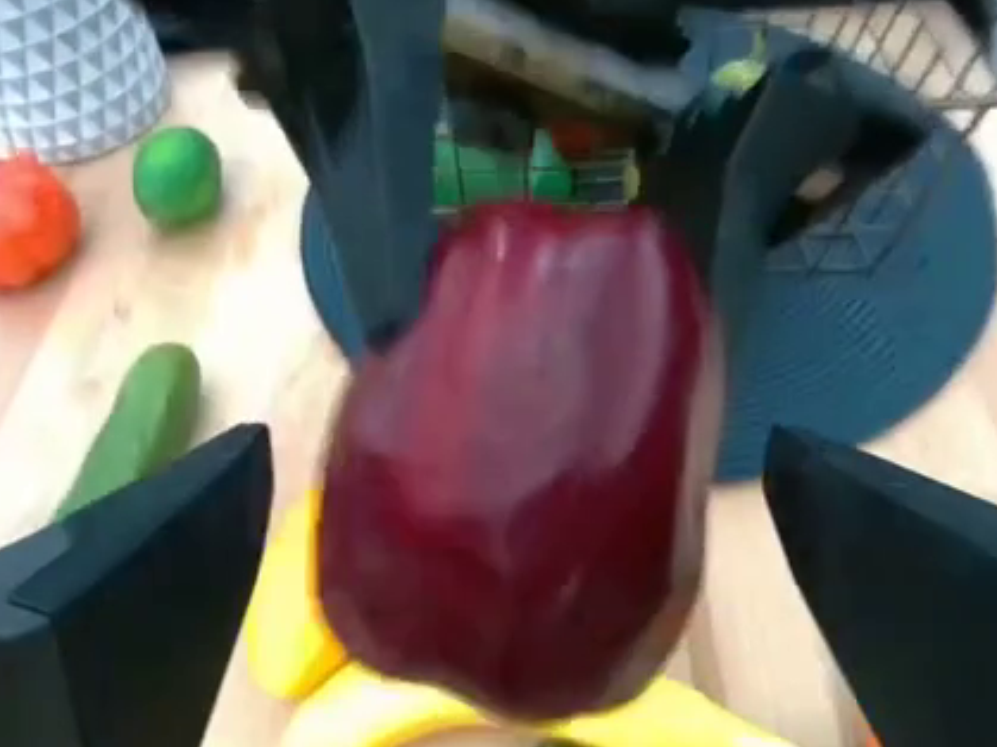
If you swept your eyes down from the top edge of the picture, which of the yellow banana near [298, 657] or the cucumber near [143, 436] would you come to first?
the cucumber

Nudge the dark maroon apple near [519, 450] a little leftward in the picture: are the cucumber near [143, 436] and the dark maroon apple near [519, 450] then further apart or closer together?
closer together

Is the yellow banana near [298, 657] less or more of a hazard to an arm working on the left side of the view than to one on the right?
more

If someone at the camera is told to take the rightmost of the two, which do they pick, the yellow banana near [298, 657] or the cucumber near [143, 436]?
the yellow banana

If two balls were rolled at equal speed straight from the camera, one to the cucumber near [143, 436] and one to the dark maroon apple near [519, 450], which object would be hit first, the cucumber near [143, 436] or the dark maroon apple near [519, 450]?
the dark maroon apple

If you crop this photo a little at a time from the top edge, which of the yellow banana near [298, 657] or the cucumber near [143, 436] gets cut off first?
the cucumber

